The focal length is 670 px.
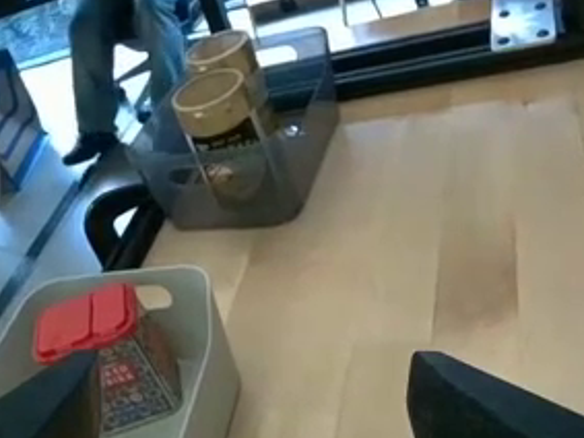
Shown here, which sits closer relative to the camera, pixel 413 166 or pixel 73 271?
pixel 413 166

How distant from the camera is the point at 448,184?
531mm

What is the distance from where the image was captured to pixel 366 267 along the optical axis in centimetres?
48.3

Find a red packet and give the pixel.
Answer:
[108,346]

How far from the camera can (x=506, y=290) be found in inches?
17.06

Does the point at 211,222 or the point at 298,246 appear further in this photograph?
the point at 211,222

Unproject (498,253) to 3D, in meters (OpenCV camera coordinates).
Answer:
(0.130, 0.023, 0.461)

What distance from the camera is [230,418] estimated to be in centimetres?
39.9

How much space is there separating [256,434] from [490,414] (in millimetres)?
326

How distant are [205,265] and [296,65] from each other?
8.47 inches

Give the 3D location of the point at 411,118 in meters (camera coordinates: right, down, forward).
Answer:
(0.101, -0.087, 0.620)

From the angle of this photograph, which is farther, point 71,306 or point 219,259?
point 219,259

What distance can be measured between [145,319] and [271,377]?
9.0 centimetres

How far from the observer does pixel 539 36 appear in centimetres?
62.5

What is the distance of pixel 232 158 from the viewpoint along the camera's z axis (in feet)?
1.686

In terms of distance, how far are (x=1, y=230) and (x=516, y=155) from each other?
236.6 cm

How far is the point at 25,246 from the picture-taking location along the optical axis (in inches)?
92.24

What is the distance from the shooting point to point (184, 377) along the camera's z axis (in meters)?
0.430
